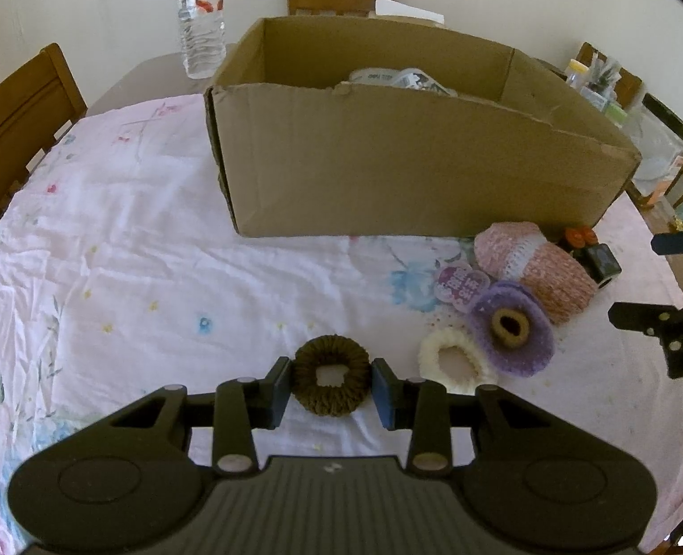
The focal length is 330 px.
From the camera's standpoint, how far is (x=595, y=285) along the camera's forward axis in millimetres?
162

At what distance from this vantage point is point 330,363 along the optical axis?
160 mm

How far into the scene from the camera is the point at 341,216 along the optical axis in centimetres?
20.4

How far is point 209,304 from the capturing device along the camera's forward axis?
182 millimetres

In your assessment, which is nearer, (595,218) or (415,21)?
(595,218)

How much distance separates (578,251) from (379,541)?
24.2cm

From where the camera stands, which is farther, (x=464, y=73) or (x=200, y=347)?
(x=464, y=73)

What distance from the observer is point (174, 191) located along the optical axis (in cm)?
23.3

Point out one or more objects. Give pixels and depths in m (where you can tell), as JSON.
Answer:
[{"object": "cream ring", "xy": [452, 362]}, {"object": "brown woolly ring", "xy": [331, 375]}, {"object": "pink knitted tube", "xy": [536, 265], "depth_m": 0.169}, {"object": "big open cardboard box", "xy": [403, 164], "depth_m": 0.169}, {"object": "purple ring", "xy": [512, 328]}]

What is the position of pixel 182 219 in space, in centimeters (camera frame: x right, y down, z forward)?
(-11.4, -4.2, 21.7)

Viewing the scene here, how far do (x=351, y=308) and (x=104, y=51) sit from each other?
1578 millimetres

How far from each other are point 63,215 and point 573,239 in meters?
0.420

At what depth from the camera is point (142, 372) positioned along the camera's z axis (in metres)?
0.152

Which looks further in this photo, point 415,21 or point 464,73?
point 415,21

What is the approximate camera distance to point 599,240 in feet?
0.815

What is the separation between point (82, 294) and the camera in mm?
174

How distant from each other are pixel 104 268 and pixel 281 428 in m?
0.162

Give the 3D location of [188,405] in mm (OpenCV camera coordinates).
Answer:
(-44, 37, 83)
